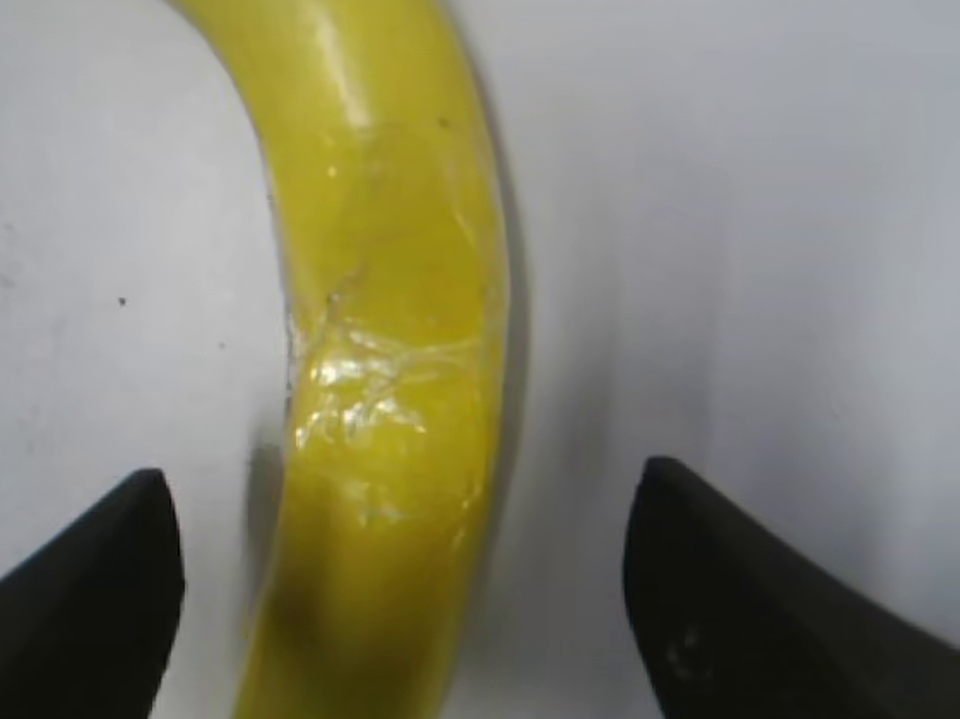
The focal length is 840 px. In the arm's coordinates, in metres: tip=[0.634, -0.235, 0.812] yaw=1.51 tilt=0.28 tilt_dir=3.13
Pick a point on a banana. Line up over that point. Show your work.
Banana: at (387, 408)
Spot straight below the gripper: (408, 537)
Offset right in the image ≈ -0.003 m
Offset up in the image ≈ 0.020 m
Image right, in the arm's axes = (cos(yaw), sin(yaw)) = (cos(1.51), sin(1.51)) = (0.061, 0.998)
Image up, in the arm's axes = (-sin(yaw), cos(yaw)) = (-0.998, 0.061)
Move = offset right * image right + offset up * image up = -0.003 * (0.061, 0.998) + 0.020 * (-0.998, 0.061) = (-0.020, -0.002) m
Target = tip + move = (0.634, -0.235) + (-0.020, -0.002) = (0.614, -0.237) m
Distance to move = sqrt((-0.020)^2 + (-0.002)^2) = 0.02010 m
Lined up before moving (within 0.02 m)? 0.02010 >= 0.02, so no
